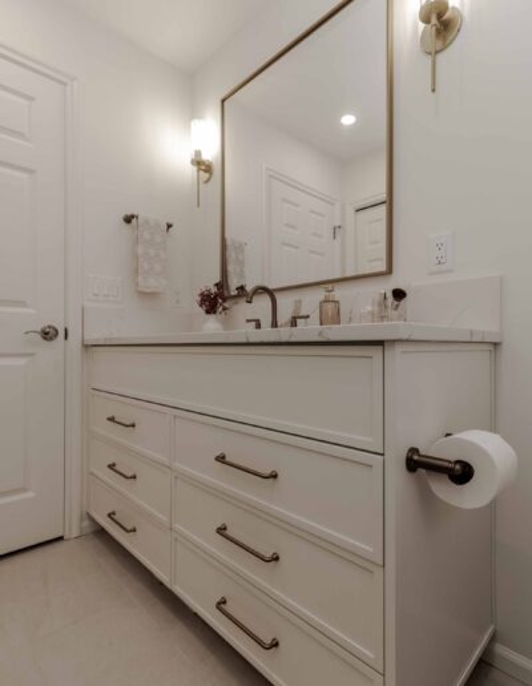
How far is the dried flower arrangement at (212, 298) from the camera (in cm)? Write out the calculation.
Endpoints: (198, 307), (225, 294)
Actual size: about 14.4 cm
Apparent size = sqrt((225 - 198)^2 + (307 - 294)^2) = 30 px
Focal length: about 390 px
Depth = focal length * actual size / apparent size = 390 * 14.4 / 30 = 187.2 cm
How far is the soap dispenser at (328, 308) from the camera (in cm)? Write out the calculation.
Endpoints: (329, 285), (329, 325)
Actual size: about 14.2 cm
Apparent size = 325 - 285 = 40 px
Depth = focal length * actual size / apparent size = 390 * 14.2 / 40 = 138.4 cm
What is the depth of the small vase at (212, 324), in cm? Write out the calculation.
Endpoints: (201, 327), (223, 327)
Actual size: about 10.5 cm
Apparent size = 223 - 201 = 22 px
Depth = focal length * actual size / apparent size = 390 * 10.5 / 22 = 186.1 cm
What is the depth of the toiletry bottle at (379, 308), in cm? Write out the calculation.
Endpoints: (379, 291), (379, 322)
Actual size: about 10.0 cm
Apparent size = 322 - 291 = 31 px
Depth = focal length * actual size / apparent size = 390 * 10.0 / 31 = 125.8 cm
